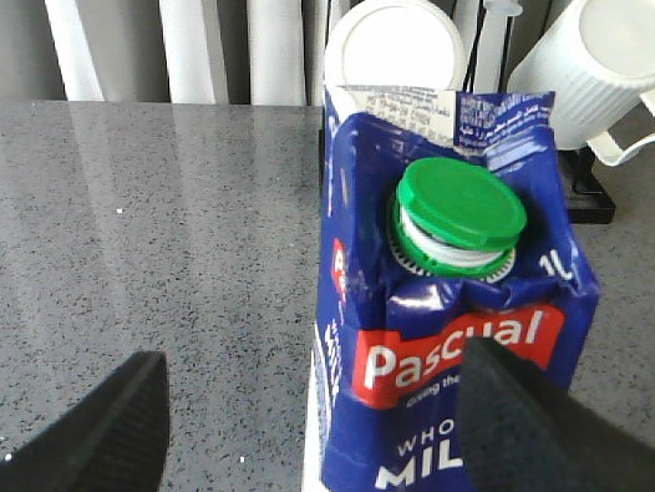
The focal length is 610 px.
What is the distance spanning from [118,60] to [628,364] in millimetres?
530

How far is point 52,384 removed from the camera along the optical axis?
34.1 centimetres

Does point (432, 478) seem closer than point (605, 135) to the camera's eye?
Yes

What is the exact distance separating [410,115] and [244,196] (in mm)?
344

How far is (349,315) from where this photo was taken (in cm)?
13.4

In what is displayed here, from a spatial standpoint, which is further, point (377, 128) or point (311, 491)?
point (311, 491)

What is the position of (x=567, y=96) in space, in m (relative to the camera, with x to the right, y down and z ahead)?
(0.155, -0.096, 0.393)

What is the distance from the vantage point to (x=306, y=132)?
1.915ft

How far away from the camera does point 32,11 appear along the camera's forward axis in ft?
2.013

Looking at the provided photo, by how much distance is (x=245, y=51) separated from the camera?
2.054ft

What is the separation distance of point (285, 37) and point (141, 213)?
0.233m

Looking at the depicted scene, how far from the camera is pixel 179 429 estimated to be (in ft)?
1.044

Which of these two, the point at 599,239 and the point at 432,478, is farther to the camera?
the point at 599,239

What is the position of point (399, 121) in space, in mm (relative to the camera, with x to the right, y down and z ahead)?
(19, -33, 160)

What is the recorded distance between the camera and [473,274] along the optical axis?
0.447 feet

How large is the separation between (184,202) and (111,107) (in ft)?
0.653

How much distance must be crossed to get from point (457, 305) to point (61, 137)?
1.720 feet

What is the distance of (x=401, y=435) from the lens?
0.493ft

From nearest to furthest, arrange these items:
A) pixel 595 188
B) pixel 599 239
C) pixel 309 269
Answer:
pixel 309 269 → pixel 599 239 → pixel 595 188

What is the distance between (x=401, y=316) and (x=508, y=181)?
0.049 metres

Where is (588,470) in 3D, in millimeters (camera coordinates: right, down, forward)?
(30, 26, 72)

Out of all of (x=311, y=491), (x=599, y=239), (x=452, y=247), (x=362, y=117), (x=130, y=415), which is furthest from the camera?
(x=599, y=239)

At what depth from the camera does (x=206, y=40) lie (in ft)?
1.938
